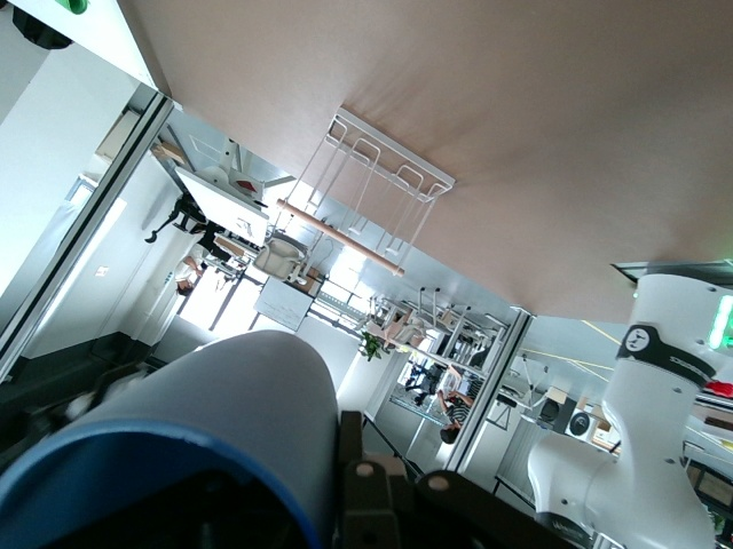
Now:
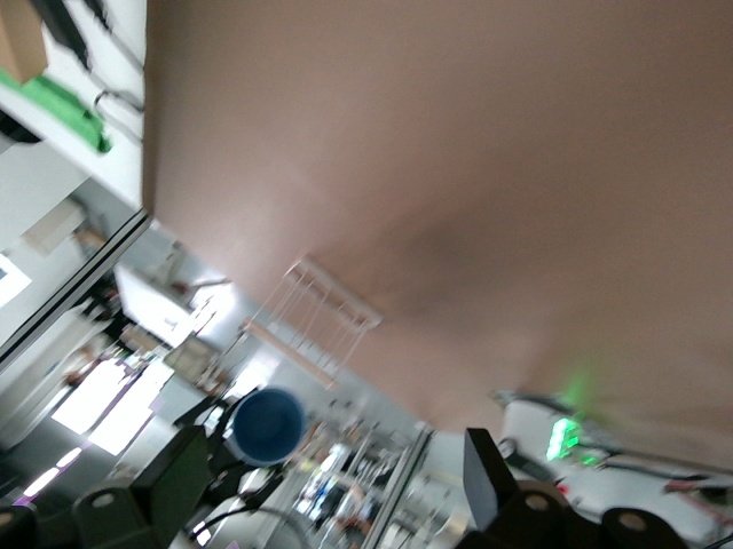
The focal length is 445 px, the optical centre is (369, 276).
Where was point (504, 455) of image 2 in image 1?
[637, 348]
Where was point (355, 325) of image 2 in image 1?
[421, 193]
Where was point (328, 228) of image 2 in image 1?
[355, 44]
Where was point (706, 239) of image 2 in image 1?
out of view
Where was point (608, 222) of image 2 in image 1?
out of view
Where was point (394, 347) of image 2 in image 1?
[476, 217]
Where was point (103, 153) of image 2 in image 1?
[80, 12]
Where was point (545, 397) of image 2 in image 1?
[701, 267]
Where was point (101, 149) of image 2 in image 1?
[74, 7]
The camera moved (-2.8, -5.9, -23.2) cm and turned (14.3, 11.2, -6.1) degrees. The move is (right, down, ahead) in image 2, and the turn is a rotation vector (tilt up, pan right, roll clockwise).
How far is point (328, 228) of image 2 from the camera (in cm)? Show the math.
In image 1: (355, 44)
Lens distortion: small
With the camera's turn undone = (355, 44) rotated by (-14.3, -11.2, 6.1) degrees = (289, 164)
Disparity in y = 164 - 228 = -64 px
Pixels from centre = 164 - 276 = -112 px
Depth = (focal length * move down - pixels from centre * move ahead) / disparity = (445 * (-5.9) - (-112) * (-23.2)) / (-64) = (-2625.5 - 2598.4) / (-64) = -5223.9 / (-64) = 81.6 cm
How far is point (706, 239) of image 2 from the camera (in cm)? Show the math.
In image 1: out of view, so can't triangulate
Estimated depth: about 43.1 cm
